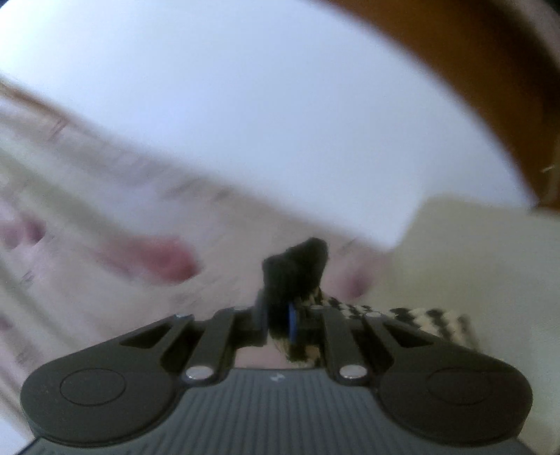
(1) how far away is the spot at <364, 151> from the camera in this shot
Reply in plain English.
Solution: Approximately 0.437 m.
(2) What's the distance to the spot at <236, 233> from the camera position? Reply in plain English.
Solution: The spot at <236, 233> sits about 0.436 m away.
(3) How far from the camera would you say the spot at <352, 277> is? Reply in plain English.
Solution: I'd say 0.480 m.
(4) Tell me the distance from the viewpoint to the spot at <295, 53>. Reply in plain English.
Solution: 0.390 m from the camera.
